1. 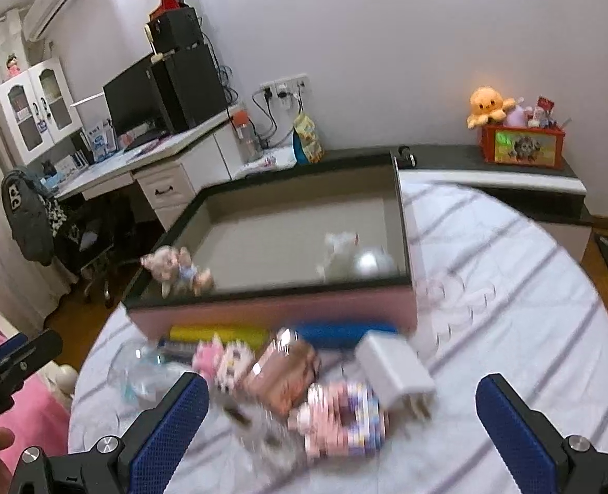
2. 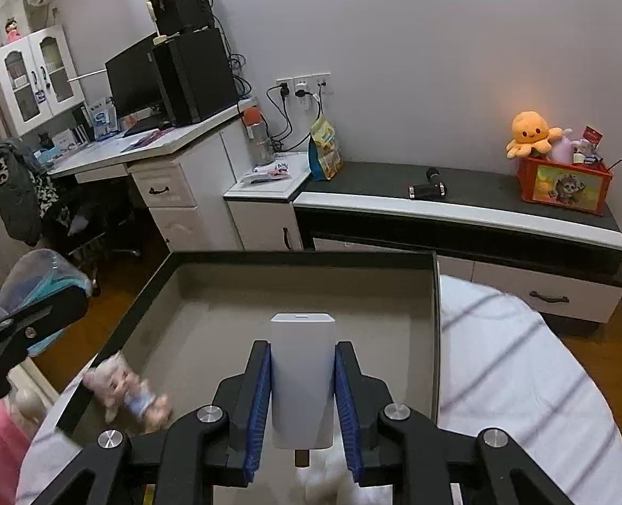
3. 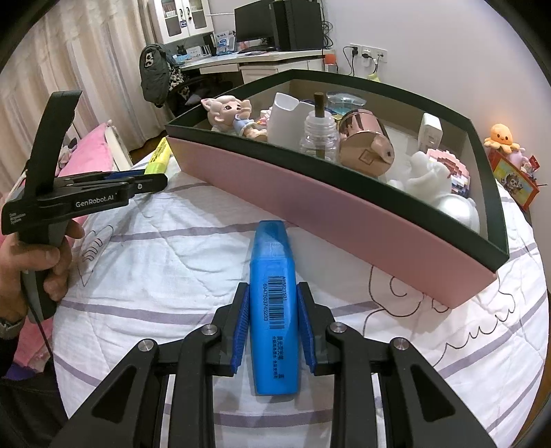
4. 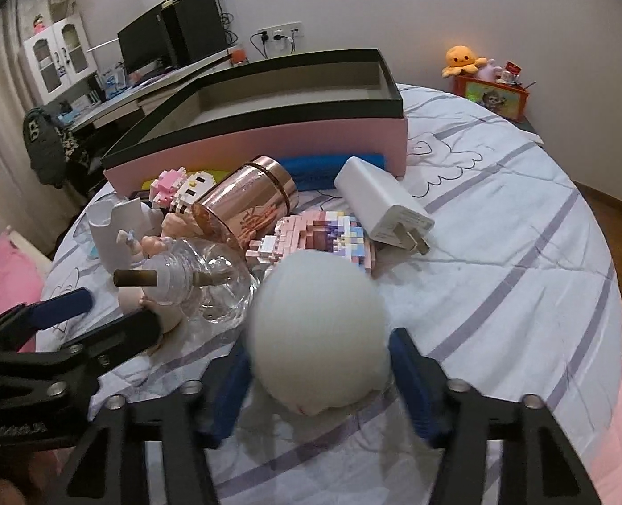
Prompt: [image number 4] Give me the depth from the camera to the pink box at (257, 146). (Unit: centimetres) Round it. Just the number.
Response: 19

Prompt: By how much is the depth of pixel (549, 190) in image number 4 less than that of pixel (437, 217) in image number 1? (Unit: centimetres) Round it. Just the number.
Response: 19

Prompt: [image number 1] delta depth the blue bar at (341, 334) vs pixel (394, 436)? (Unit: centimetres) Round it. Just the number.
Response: 6

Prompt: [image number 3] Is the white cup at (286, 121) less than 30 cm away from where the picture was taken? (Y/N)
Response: Y

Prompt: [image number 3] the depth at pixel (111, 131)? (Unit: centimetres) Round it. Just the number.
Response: 95

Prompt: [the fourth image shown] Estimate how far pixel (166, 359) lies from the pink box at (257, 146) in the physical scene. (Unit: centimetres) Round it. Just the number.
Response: 15

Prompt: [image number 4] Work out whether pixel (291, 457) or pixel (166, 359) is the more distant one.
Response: pixel (166, 359)

